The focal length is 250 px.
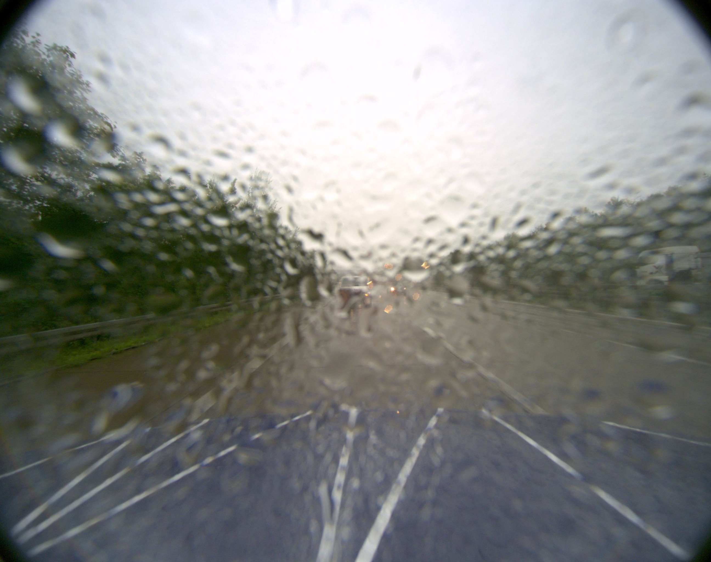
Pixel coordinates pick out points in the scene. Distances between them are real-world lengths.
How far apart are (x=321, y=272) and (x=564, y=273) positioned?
2038 inches

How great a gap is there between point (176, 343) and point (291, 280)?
30015 mm

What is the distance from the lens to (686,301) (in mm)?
8290

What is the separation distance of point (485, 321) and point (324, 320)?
20.4ft

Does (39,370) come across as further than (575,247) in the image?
No

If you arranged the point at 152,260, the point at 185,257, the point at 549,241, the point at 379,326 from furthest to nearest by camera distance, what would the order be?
the point at 549,241 → the point at 185,257 → the point at 152,260 → the point at 379,326

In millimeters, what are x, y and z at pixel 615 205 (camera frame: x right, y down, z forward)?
(42069, -12712, 40682)

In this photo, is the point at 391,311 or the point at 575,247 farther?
the point at 575,247

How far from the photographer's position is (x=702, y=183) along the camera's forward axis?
27.9 m

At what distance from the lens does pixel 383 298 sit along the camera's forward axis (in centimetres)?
2190

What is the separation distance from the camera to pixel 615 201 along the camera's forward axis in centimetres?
4024

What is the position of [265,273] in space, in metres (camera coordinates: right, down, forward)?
(-10.98, -1.27, 30.02)

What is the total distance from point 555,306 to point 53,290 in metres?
21.9

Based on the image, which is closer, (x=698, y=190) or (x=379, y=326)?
(x=379, y=326)

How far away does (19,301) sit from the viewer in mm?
6651

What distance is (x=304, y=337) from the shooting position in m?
7.72

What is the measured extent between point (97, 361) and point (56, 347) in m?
0.75

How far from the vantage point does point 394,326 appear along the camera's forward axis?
8.51 meters

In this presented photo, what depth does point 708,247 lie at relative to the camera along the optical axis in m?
16.8

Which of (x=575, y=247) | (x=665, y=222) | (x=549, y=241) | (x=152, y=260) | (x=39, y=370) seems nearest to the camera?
(x=39, y=370)

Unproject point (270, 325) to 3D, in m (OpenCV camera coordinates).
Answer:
(-3.43, 1.66, 9.94)

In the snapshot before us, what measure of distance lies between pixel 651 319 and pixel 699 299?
1.25 metres

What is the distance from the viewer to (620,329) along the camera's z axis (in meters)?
7.00
